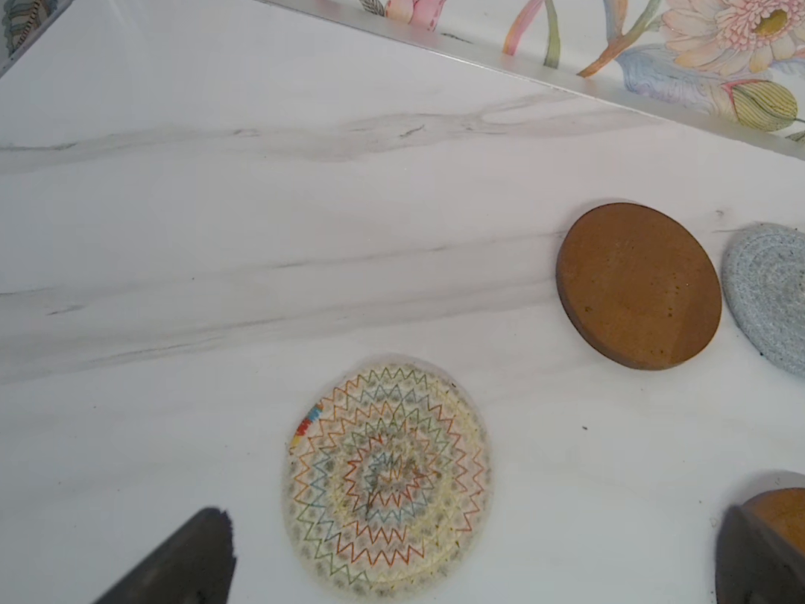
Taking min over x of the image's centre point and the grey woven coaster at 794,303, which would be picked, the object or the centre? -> The centre
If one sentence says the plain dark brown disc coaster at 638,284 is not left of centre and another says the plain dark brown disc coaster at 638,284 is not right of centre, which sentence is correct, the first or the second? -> The first
